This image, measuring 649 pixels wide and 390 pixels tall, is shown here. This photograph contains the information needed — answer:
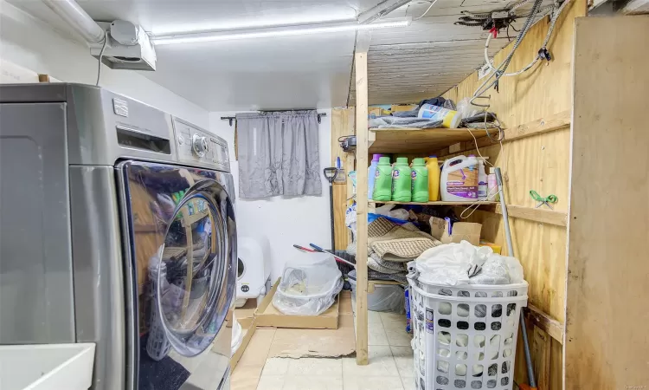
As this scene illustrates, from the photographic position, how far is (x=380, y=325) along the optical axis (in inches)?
88.3

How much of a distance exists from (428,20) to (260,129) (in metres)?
2.00

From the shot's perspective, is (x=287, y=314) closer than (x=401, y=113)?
No

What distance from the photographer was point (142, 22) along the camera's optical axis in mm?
1350

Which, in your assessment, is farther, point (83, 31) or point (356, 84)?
point (356, 84)

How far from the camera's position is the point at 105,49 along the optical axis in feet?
4.60

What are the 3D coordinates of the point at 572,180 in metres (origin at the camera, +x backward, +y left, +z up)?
(-1.08, -0.96, 0.06)

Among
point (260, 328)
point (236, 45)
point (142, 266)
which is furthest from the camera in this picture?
point (260, 328)

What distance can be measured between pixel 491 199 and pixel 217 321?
162cm

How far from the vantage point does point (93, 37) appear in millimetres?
1302

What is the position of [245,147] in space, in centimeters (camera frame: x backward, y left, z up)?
(-300, 85, 51)

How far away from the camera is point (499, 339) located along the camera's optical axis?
1.23 metres

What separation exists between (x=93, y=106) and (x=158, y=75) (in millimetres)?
1868

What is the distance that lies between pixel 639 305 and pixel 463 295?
602 millimetres

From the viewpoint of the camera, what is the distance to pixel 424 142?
6.93 ft

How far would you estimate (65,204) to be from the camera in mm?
511

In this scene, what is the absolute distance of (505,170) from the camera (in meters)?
1.66

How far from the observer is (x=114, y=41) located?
137 centimetres

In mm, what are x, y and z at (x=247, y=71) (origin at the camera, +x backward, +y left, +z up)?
(-1978, 548, 872)

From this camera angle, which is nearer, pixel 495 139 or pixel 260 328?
pixel 495 139

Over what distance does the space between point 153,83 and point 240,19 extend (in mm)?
1244

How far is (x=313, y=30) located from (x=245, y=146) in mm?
1795

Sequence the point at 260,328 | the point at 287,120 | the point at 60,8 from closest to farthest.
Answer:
the point at 60,8
the point at 260,328
the point at 287,120
